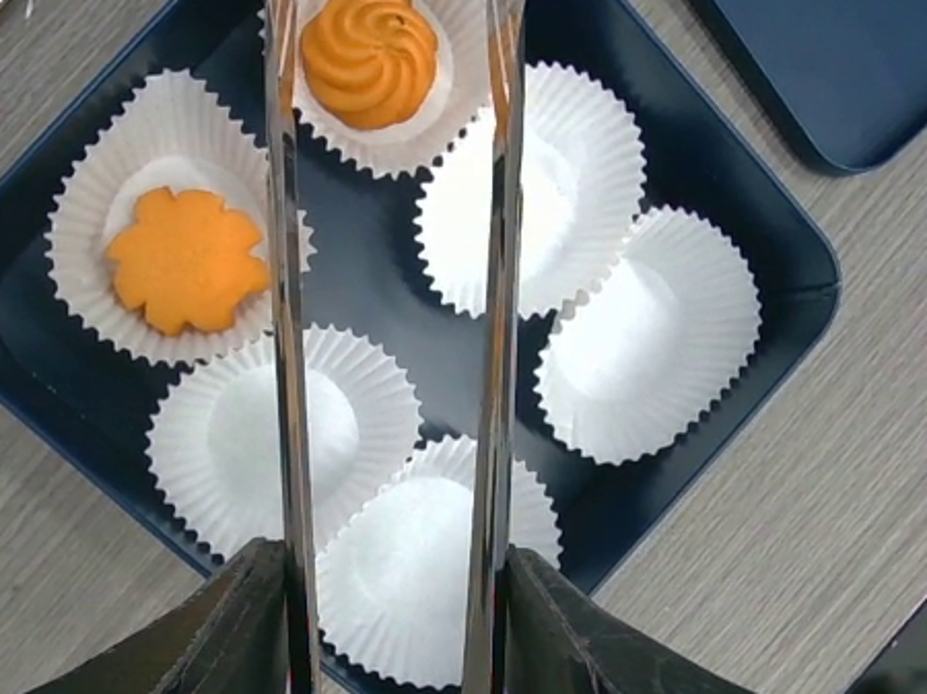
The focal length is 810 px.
Prompt: If you walked around to the far side and faced the camera, would the orange flower cookie located at [184, 260] be on your left or right relative to the orange swirl cookie located at [369, 54]?
Response: right

Prompt: Is there more horizontal room between the orange flower cookie located at [184, 260] and the right edge of the photo than between it and the left edge?
Response: yes

